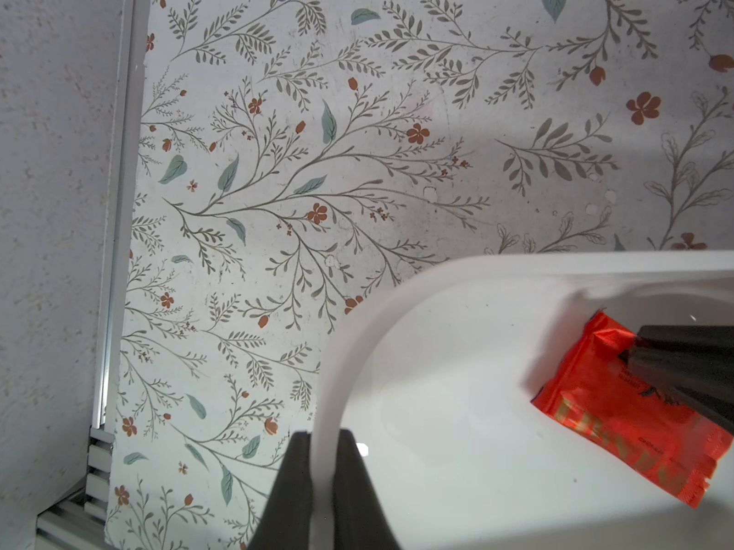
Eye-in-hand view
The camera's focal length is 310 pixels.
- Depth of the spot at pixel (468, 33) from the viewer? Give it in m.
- about 0.225 m
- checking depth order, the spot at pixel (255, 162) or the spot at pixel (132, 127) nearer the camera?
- the spot at pixel (255, 162)
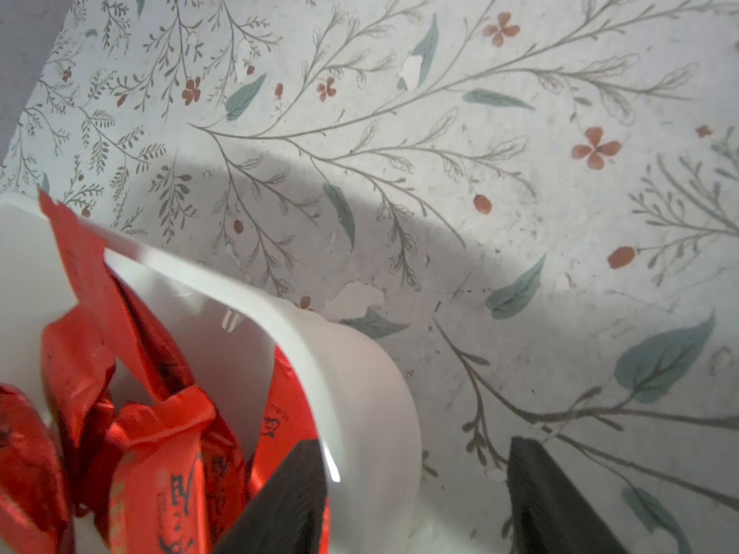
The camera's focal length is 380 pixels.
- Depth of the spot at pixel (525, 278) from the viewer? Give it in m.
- about 0.126 m
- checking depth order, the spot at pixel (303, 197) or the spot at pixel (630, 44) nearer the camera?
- the spot at pixel (630, 44)
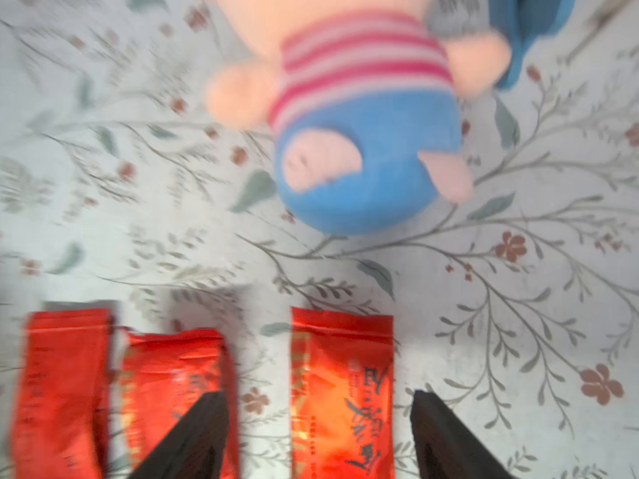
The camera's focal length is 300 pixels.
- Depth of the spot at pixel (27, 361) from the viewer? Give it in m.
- about 0.175 m
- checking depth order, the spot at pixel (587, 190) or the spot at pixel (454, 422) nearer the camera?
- the spot at pixel (454, 422)
